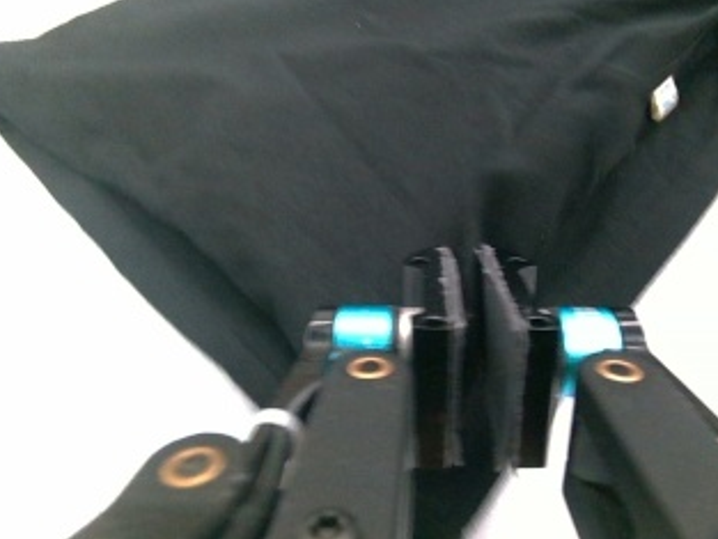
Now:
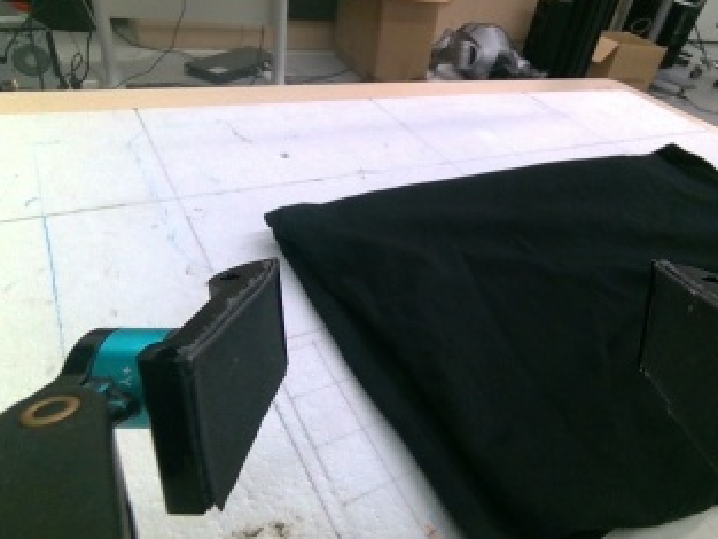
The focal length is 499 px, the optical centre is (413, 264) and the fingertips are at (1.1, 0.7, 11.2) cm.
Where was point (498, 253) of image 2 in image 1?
[336, 44]
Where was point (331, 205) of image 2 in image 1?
[50, 34]
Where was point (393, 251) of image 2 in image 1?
[159, 80]
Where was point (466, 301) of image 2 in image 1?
[296, 126]
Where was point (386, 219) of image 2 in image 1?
[144, 33]
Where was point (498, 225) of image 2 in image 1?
[331, 6]
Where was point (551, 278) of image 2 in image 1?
[421, 61]
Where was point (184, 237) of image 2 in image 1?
out of view
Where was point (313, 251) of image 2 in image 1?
[28, 116]
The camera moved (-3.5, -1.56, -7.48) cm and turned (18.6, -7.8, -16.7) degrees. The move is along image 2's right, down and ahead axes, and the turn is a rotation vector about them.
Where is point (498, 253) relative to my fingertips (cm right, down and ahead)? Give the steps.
Same point in image 1: (336, 44)
Lens distortion: small
Corrected for the turn = (336, 44) rotated by (-18.6, 7.8, 16.7) degrees = (446, 215)
Disparity in x = 446 - 498 = -52 px
Pixels from centre = 446 - 413 = 33 px
Depth = (focal length * move right - pixels from centre * move ahead) / disparity = (499 * (-3.5) - 33 * (-7.48)) / (-52) = (-1746.5 - (-246.84)) / (-52) = -1499.66 / (-52) = 28.8 cm
Right of the camera = (x - centre x) * depth / focal length = (498 - 413) * 28.8 / 499 = 4.9 cm
Down from the camera = (y - centre y) * depth / focal length = (253 - 264) * 28.8 / 499 = -0.6 cm
Offset = (right, down, depth) - fingertips = (4.9, -0.6, 28.8) - (1.1, 0.7, 11.2) = (3.8, -1.3, 17.6) cm
Would the fingertips close on that exact spot? no
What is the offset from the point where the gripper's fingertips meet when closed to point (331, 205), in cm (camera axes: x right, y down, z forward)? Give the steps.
Same point in image 1: (50, 34)
Lens distortion: small
Corrected for the turn = (50, 34) rotated by (-18.6, 7.8, 16.7) degrees = (220, 151)
Disparity in x = 220 - 331 = -111 px
Pixels from centre = 220 - 413 = -193 px
Depth = (focal length * move right - pixels from centre * move ahead) / disparity = (499 * (-3.5) - (-193) * (-7.48)) / (-111) = (-1746.5 - 1443.64) / (-111) = -3190.14 / (-111) = 28.7 cm
Right of the camera = (x - centre x) * depth / focal length = (331 - 413) * 28.7 / 499 = -4.7 cm
Down from the camera = (y - centre y) * depth / focal length = (205 - 264) * 28.7 / 499 = -3.4 cm
Offset = (right, down, depth) - fingertips = (-4.7, -3.4, 28.7) - (1.1, 0.7, 11.2) = (-5.8, -4.1, 17.5) cm
Would the fingertips close on that exact spot? no
